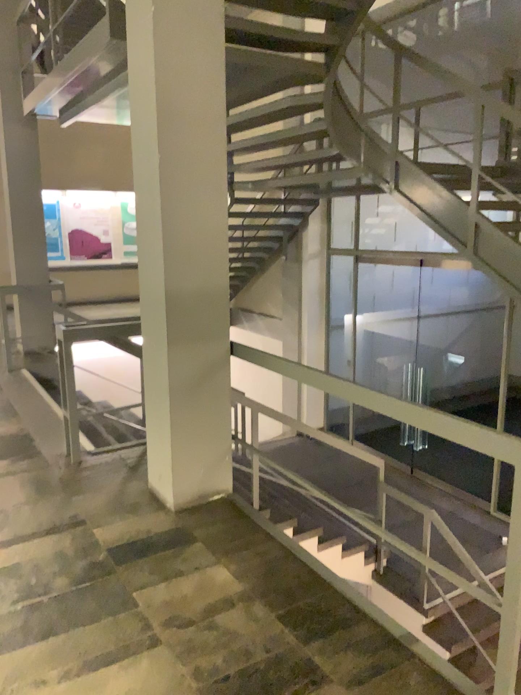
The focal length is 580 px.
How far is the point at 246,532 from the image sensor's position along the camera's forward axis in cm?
289

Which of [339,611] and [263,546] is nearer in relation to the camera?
[339,611]

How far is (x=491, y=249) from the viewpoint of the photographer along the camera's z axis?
4258mm

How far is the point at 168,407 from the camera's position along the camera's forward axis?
308 centimetres

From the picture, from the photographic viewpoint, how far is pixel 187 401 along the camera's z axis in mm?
3088

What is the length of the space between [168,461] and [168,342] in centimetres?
65

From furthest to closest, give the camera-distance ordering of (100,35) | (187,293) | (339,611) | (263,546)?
(100,35) > (187,293) > (263,546) > (339,611)

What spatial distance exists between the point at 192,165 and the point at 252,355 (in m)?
1.00

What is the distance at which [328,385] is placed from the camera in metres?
2.46

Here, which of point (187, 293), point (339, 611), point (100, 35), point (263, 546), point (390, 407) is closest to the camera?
point (390, 407)

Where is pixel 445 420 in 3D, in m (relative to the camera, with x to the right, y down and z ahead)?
(0.62, 0.27, 1.93)

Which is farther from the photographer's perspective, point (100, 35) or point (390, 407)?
point (100, 35)

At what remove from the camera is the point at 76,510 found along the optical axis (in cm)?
312

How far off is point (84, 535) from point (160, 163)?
6.20 ft

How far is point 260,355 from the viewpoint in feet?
9.78

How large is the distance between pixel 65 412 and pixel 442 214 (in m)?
3.19

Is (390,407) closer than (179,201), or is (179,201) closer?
(390,407)

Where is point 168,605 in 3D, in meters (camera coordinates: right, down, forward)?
(-0.37, 1.07, 2.34)

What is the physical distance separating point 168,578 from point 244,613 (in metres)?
0.41

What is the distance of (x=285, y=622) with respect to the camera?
2238 mm

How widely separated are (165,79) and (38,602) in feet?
7.90

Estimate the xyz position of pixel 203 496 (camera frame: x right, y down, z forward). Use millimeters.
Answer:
(-312, 875, 3219)

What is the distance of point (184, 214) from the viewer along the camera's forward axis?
2.92 meters
